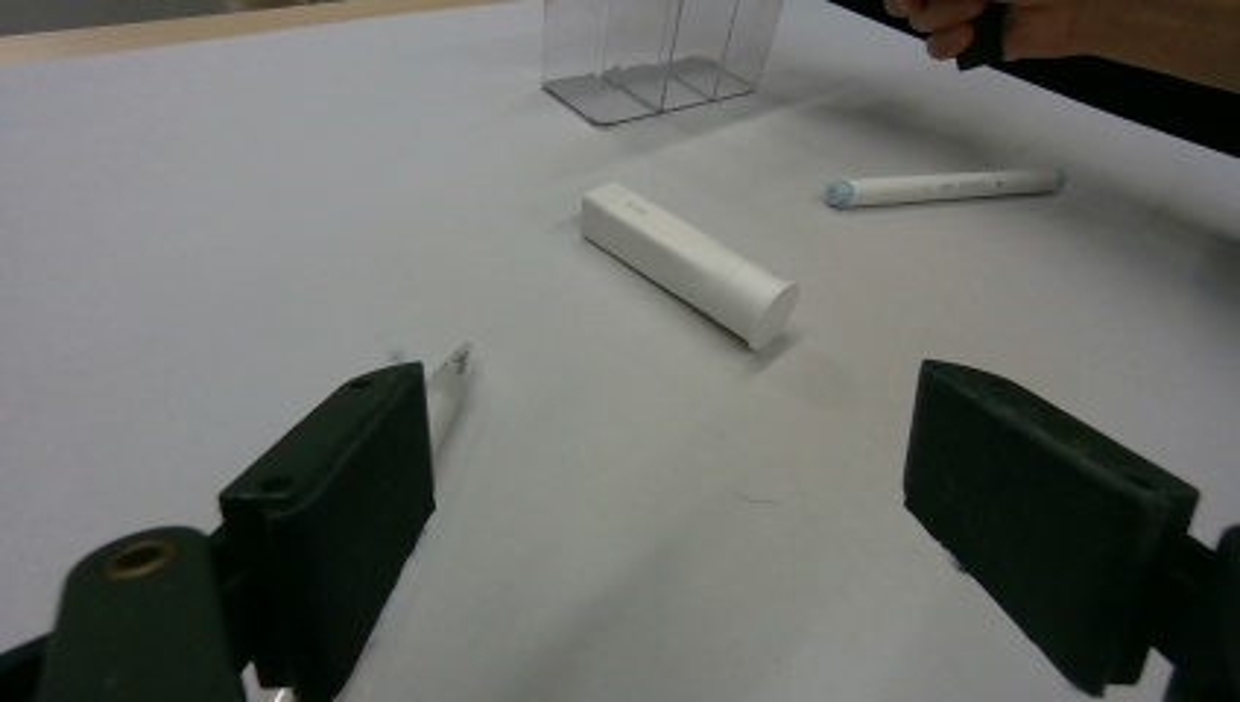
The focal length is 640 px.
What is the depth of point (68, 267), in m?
0.21
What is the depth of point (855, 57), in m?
0.47
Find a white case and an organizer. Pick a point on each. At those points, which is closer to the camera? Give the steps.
White case: at (688, 264), depth ≈ 22.8 cm
Organizer: at (659, 59), depth ≈ 33.3 cm
Depths: 22.8 < 33.3
Answer: white case
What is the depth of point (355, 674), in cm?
13.7
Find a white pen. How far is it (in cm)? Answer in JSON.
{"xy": [946, 182], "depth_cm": 31.6}
